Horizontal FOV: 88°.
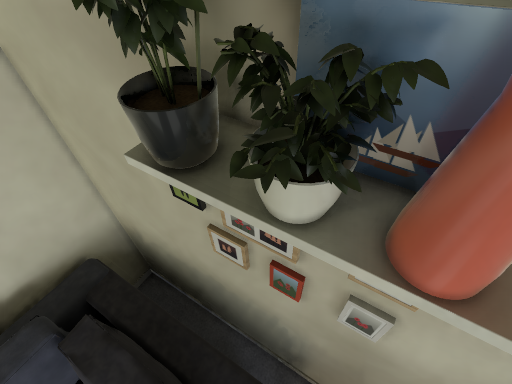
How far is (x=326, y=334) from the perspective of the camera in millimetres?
1064

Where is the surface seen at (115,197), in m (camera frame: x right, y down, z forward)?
(-0.761, 0.030, 1.445)

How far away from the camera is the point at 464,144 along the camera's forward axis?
22.7 centimetres

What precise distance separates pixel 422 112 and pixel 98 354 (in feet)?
4.515

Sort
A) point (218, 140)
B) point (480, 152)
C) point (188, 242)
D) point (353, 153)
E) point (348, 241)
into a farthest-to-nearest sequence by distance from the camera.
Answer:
point (188, 242), point (218, 140), point (348, 241), point (353, 153), point (480, 152)

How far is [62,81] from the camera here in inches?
35.06

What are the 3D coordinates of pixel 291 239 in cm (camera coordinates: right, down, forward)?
(4.9, 6.5, 36.5)

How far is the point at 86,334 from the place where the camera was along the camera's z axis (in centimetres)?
115.1

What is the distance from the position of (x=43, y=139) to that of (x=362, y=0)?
1.428m

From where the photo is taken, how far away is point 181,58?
0.368m

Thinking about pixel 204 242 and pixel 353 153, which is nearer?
pixel 353 153

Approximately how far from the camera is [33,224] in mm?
1318

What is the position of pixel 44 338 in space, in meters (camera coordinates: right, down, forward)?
(-0.908, 0.629, 1.147)

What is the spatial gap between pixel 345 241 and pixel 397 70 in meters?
0.209

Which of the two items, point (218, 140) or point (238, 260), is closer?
point (218, 140)

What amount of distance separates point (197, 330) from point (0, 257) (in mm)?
1251

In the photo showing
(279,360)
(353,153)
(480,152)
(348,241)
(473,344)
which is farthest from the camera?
(279,360)

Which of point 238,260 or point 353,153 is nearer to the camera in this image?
point 353,153

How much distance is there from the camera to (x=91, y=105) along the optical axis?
0.888 meters

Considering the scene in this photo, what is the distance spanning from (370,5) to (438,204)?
222 mm

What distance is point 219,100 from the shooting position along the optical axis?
55.3 cm

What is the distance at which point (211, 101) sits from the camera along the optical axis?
0.396 metres

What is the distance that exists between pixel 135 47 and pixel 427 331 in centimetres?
86.5
